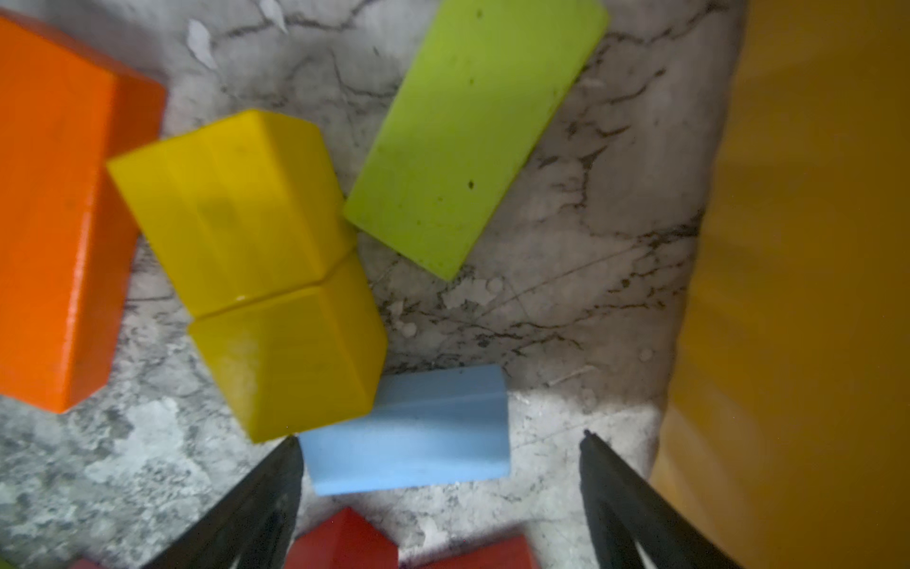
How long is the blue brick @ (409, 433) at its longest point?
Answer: 6.1 centimeters
